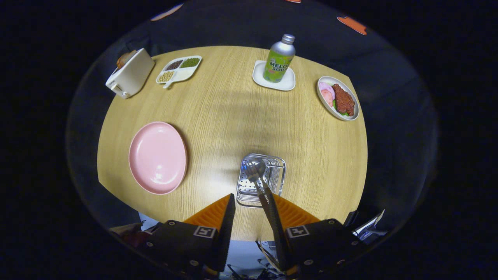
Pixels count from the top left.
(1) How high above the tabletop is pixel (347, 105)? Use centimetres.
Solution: 3.2 centimeters.
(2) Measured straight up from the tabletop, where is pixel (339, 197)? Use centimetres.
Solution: 0.0 centimeters.
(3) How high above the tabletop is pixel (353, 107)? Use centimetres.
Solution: 3.1 centimeters.
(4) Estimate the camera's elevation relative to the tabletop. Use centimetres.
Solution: 29.0 centimeters.
